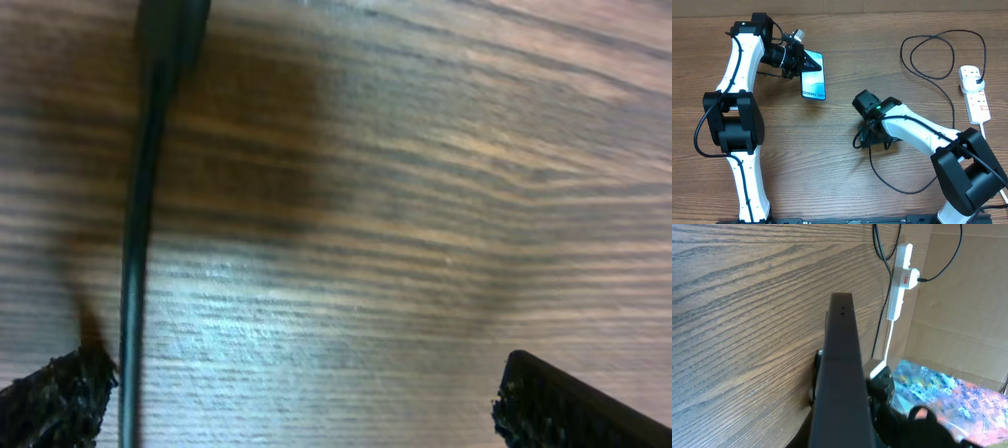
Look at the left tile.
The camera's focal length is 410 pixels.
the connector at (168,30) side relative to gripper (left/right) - Left
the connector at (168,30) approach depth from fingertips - 1.1 centimetres
